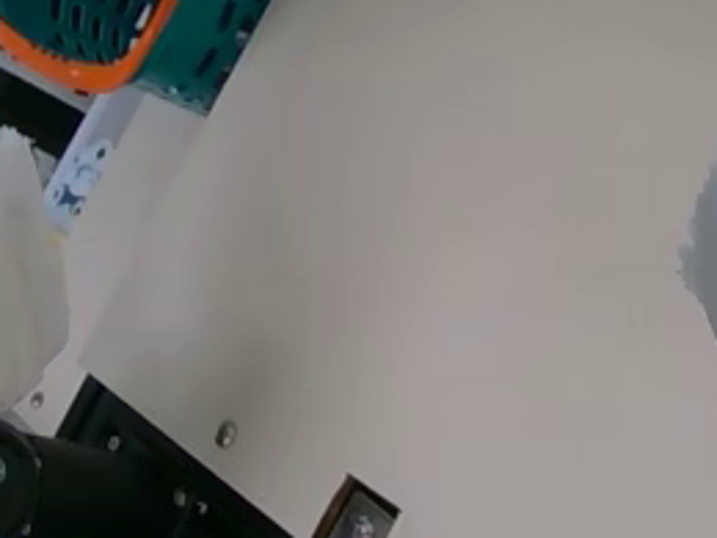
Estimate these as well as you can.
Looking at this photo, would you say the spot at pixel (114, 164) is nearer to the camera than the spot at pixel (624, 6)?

no

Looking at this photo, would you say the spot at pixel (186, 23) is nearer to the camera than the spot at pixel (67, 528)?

no

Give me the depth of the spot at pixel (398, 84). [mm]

590

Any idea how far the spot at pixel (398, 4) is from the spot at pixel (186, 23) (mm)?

144

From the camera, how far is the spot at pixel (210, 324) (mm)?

624

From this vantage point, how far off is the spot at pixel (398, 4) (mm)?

611

